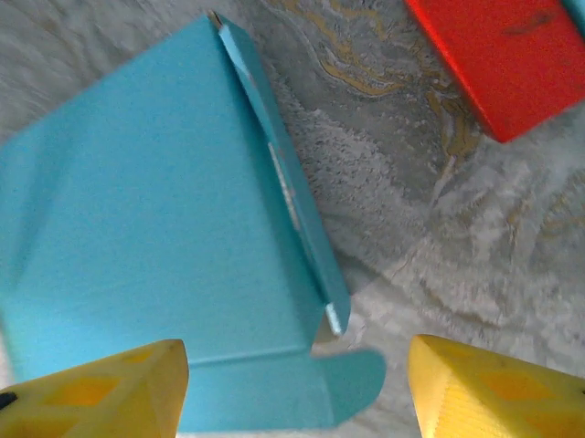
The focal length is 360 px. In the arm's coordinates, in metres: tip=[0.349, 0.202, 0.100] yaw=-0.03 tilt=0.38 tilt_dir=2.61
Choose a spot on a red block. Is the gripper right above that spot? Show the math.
Red block: at (515, 52)
Spot straight below the gripper: (354, 250)
Gap right in the picture ≈ 0.051 m
Gap up in the picture ≈ 0.078 m
Picture right, in the arm's axes = (cos(yaw), sin(yaw)) = (cos(-0.03), sin(-0.03)) = (1.000, -0.030)
Picture up, in the arm's axes = (-sin(yaw), cos(yaw)) = (0.030, 1.000)
Move = gap right × picture right + gap up × picture up = 0.051 × (1.000, -0.030) + 0.078 × (0.030, 1.000) = (0.053, 0.076) m
Goal = tip + move = (0.349, 0.202) + (0.053, 0.076) = (0.402, 0.278) m
Distance to move = √(0.053² + 0.076²) = 0.093 m
Lined up (within 0.02 m)? 0.093 ≥ 0.02, so no
